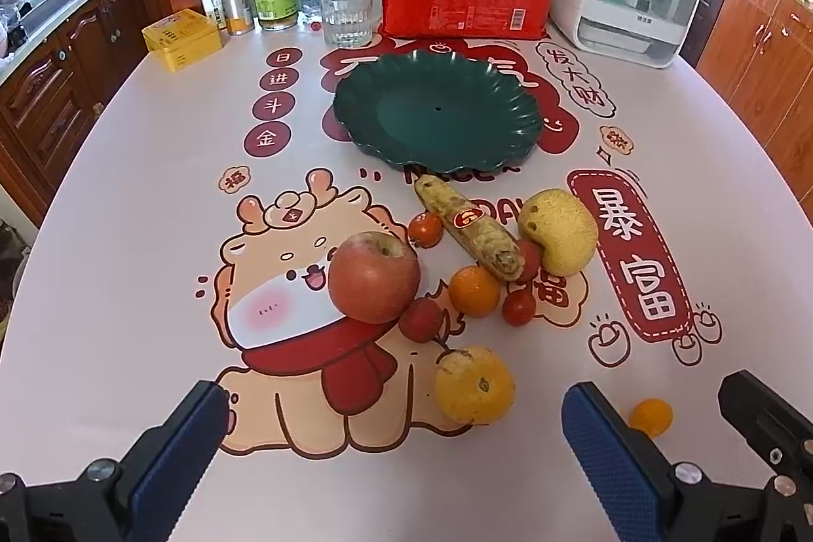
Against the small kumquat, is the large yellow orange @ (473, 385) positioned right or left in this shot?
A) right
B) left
B

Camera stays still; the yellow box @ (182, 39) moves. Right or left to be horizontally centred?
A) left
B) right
B

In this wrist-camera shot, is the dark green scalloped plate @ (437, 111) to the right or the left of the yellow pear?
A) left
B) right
A

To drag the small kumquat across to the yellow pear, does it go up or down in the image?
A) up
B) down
A

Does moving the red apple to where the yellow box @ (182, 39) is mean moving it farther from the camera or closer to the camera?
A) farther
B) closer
A

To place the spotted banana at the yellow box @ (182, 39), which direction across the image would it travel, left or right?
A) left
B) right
A

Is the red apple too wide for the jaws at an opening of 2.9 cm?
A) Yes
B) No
A

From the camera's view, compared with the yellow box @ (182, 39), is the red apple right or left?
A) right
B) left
A

